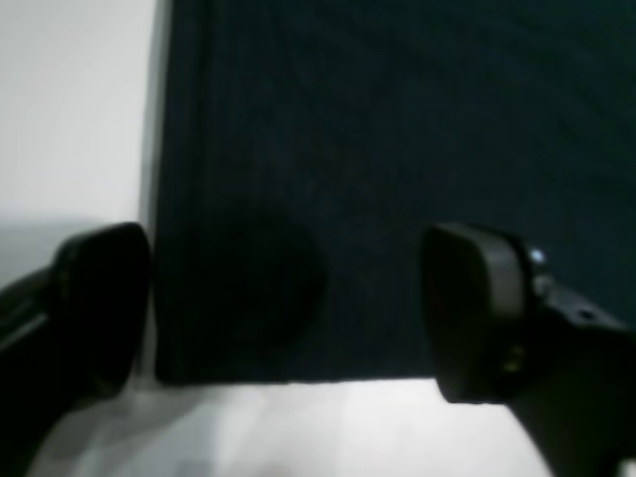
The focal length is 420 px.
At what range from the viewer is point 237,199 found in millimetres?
128

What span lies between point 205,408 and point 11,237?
76 millimetres

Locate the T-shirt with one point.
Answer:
[443,113]

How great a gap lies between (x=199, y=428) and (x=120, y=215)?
7.1 cm

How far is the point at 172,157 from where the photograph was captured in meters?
0.14

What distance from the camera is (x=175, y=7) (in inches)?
5.72

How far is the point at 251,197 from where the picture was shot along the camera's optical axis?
130 mm

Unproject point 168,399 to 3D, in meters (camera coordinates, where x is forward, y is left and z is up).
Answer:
(0.124, 0.046, -0.049)

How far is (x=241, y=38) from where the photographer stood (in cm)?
15.4

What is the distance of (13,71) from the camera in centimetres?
12.0

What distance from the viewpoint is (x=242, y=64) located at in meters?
0.15

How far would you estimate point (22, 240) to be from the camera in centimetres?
11.4

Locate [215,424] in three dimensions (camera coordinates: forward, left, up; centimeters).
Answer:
(12.7, 3.2, -5.9)
